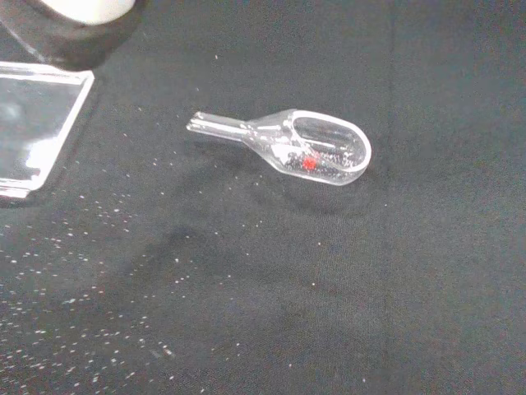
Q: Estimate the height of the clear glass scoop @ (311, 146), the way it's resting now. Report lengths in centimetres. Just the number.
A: 2.2
